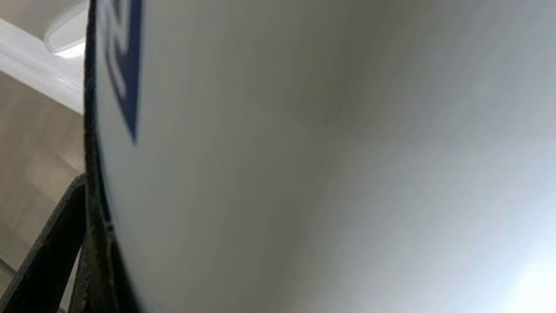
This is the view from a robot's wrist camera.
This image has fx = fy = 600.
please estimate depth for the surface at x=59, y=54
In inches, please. Maybe 9.5 in.
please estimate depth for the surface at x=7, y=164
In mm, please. Its depth is about 618 mm.
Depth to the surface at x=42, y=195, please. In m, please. The camera is 0.621 m from the surface at x=42, y=195.
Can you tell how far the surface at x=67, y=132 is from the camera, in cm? Roughly 60.1 cm from the viewpoint.
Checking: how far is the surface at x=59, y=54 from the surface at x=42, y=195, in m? Somewhere around 0.423 m.
